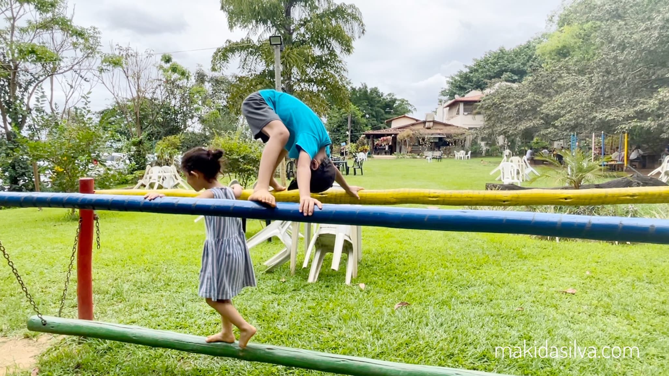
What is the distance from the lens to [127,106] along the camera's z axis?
1797cm

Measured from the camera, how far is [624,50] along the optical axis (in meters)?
13.4

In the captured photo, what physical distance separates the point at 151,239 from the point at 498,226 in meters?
5.47

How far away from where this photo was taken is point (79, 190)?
2.77 meters

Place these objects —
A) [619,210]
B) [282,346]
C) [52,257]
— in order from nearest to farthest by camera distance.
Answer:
1. [282,346]
2. [52,257]
3. [619,210]

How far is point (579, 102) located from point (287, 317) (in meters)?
16.4

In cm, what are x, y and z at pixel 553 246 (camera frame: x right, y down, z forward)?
(273, 73, 516)

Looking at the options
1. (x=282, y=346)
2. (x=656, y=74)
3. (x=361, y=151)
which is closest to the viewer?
(x=282, y=346)

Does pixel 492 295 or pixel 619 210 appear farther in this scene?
pixel 619 210

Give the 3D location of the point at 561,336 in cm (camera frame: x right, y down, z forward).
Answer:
(151, 99, 275)

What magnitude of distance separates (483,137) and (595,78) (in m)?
16.0

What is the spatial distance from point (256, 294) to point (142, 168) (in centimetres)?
1335

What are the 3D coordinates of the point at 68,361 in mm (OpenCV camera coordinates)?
(-1603, 1047, 2498)

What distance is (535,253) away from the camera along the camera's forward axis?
15.8 feet

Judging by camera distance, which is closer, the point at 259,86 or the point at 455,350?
the point at 455,350

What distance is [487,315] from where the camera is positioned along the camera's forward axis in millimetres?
3086

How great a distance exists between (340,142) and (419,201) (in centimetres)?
3501

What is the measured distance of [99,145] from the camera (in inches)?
320

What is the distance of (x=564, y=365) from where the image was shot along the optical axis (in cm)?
246

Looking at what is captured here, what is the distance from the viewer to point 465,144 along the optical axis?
3481 cm

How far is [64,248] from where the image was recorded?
5301 mm

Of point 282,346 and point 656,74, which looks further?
point 656,74

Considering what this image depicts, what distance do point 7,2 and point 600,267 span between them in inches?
582
